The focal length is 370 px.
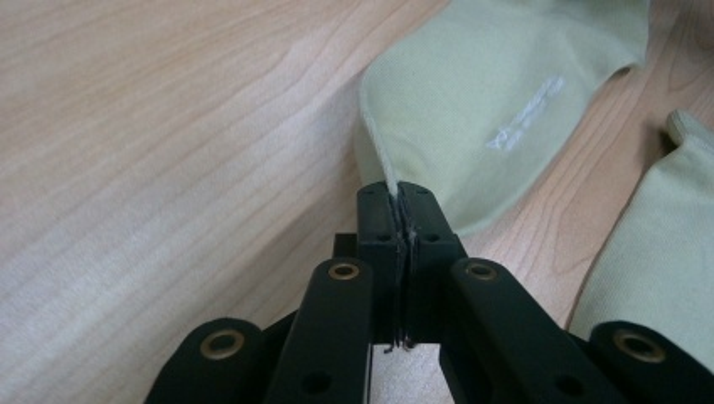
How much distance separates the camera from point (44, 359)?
0.09 meters

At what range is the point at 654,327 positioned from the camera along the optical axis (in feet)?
0.44

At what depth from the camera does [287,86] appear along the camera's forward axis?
135 millimetres

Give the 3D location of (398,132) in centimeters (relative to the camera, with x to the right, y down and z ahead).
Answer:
(1.4, -2.4, 12.5)

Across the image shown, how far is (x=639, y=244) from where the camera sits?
0.473 feet

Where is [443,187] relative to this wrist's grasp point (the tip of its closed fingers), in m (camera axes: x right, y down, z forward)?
(0.019, -0.012, 0.009)

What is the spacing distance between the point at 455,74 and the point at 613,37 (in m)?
0.09

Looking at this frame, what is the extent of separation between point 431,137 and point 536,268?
0.199 feet

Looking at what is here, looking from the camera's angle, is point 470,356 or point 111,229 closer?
point 470,356

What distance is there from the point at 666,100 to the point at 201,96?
213 mm

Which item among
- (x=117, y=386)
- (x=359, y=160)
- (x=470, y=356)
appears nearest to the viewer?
(x=470, y=356)

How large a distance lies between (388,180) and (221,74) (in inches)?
3.01

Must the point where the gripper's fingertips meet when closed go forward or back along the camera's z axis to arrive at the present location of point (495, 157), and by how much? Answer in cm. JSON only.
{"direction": "forward", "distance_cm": 2.1}

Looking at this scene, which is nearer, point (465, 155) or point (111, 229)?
point (111, 229)

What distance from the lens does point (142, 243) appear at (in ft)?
0.35

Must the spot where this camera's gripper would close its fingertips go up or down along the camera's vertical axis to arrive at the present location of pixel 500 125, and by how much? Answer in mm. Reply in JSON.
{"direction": "up", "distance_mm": 37}

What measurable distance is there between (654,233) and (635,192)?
18 mm

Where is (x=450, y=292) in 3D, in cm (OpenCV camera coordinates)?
(1.9, 1.8, 7.3)

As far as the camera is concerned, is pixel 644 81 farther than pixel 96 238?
Yes

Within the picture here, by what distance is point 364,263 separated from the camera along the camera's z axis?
0.241 ft

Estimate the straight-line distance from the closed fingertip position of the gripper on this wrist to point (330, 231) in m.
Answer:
0.02

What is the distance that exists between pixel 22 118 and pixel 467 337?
13.9cm

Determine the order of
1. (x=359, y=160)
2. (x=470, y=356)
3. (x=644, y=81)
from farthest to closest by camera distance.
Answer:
(x=644, y=81) → (x=359, y=160) → (x=470, y=356)

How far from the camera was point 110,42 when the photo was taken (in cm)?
12.5

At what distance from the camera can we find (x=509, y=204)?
0.432 ft

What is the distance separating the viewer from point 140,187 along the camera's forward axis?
112mm

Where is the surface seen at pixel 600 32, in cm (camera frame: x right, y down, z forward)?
(11.3, -7.9, 16.9)
